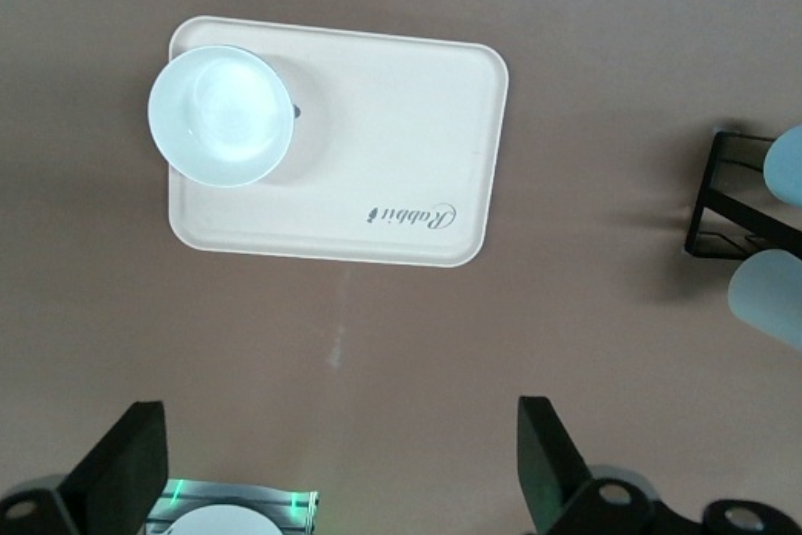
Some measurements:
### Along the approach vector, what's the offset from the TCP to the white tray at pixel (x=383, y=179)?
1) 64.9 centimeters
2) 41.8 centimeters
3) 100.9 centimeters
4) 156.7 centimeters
2)

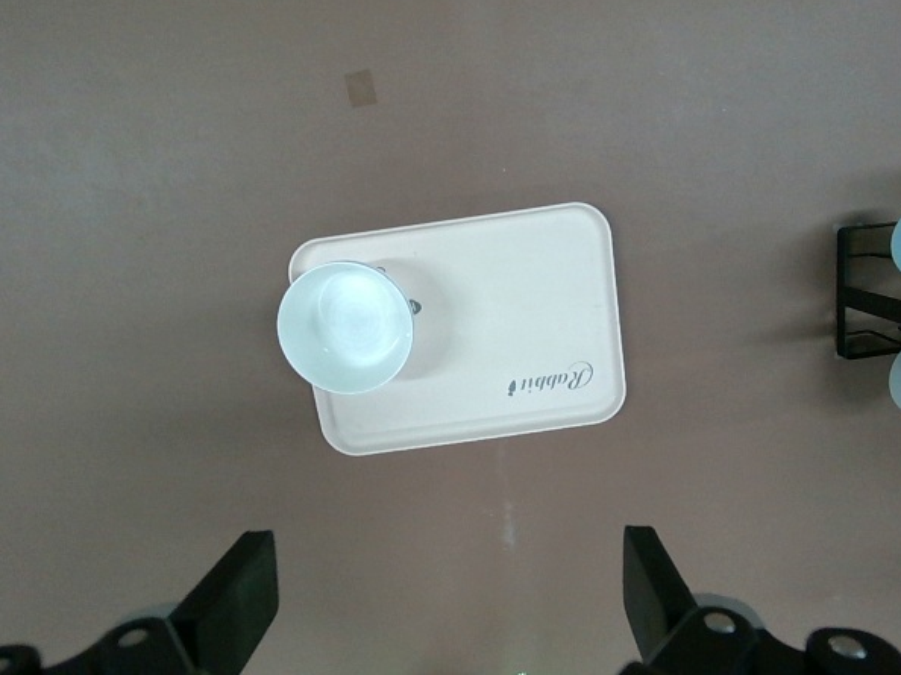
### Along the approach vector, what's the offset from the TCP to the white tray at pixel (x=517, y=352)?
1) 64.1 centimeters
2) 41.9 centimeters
2)

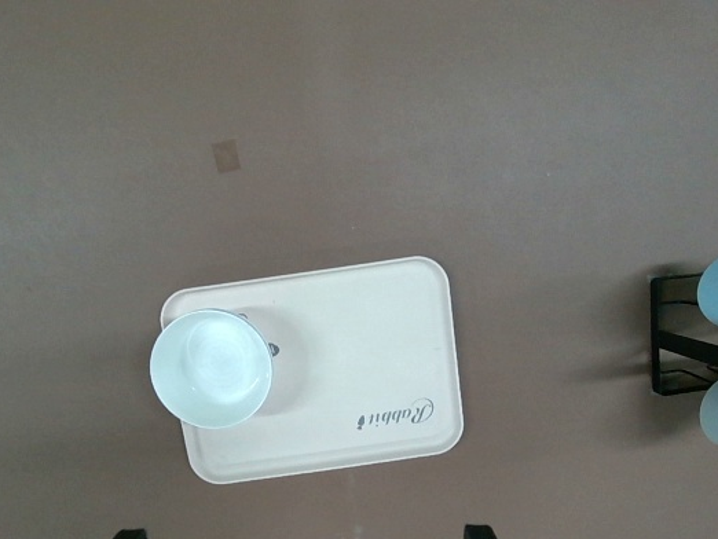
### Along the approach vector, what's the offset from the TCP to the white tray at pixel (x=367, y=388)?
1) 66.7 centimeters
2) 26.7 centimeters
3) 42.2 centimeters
3)

